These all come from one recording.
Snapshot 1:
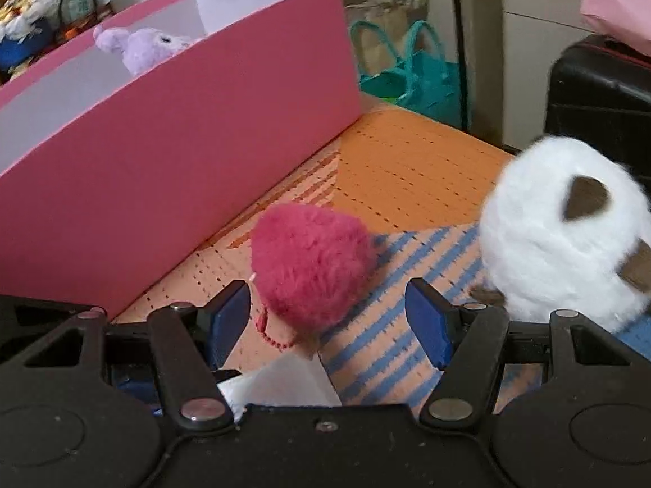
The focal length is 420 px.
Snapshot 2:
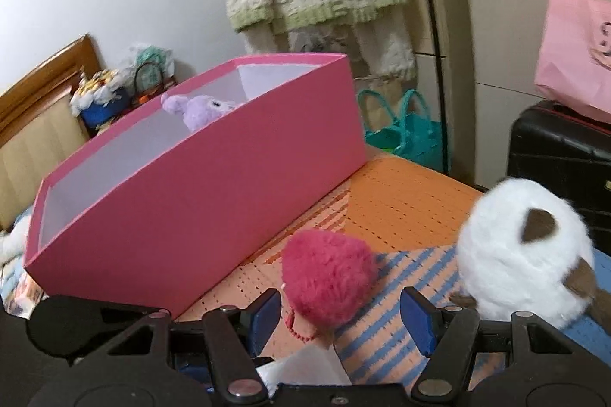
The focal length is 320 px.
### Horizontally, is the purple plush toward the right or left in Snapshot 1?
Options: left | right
left

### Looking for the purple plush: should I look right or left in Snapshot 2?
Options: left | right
left

